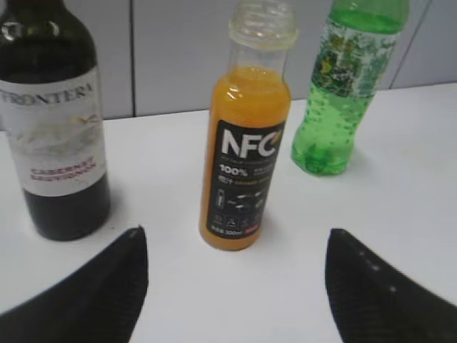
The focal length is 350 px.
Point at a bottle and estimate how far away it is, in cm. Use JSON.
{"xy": [251, 96], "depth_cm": 21.1}
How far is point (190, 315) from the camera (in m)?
0.237
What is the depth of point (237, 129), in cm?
21.7
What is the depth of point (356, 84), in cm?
30.5
